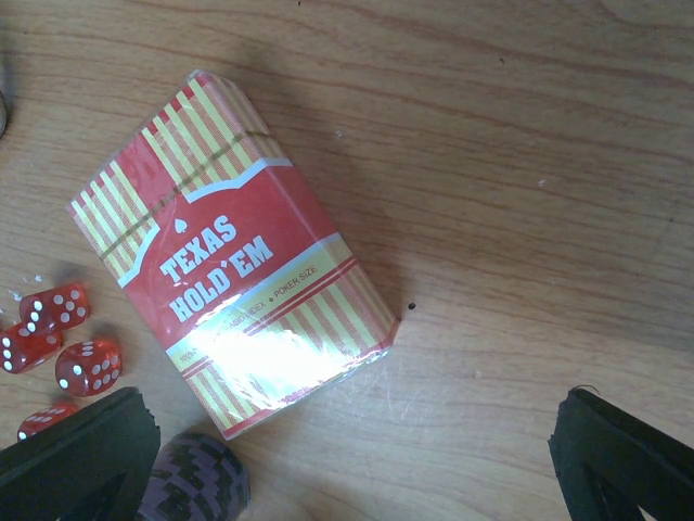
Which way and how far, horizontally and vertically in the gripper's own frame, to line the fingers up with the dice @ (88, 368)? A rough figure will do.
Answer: left 10 cm and down 3 cm
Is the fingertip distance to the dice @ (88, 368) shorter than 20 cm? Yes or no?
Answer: yes
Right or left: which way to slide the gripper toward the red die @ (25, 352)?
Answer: left
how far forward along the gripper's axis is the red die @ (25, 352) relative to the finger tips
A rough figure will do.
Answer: roughly 5 cm
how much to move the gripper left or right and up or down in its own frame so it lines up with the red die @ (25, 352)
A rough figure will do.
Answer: left 12 cm and down 3 cm
